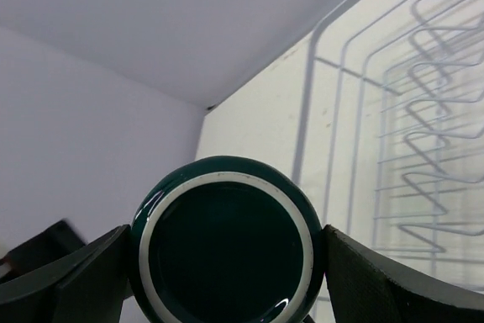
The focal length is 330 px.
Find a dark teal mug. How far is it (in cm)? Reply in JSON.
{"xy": [228, 252], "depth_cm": 12.8}
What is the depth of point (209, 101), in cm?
99.7
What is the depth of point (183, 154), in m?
1.01
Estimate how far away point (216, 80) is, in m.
0.88
